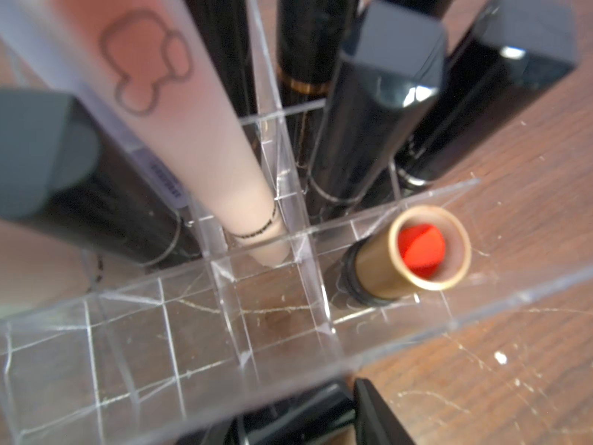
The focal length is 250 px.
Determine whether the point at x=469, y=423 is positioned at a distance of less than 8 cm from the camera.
no
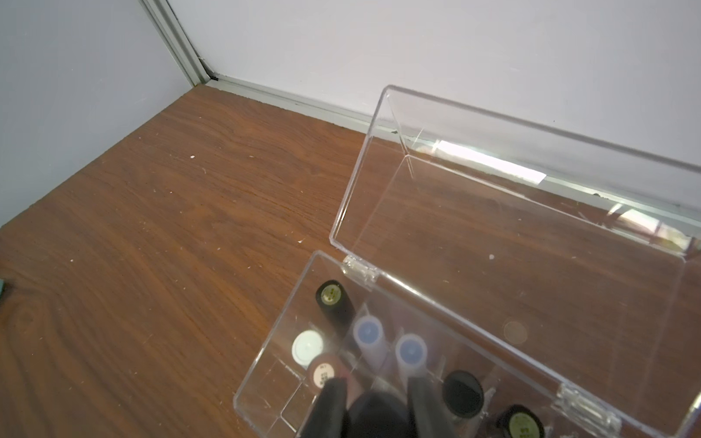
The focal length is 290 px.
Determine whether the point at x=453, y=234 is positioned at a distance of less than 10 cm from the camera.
no
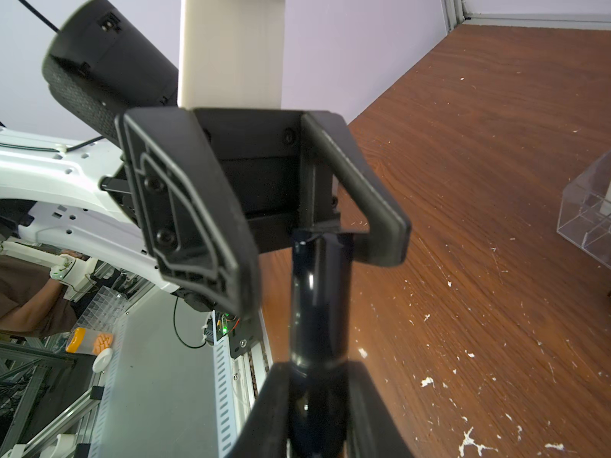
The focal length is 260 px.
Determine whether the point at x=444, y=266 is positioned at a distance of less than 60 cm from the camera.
yes
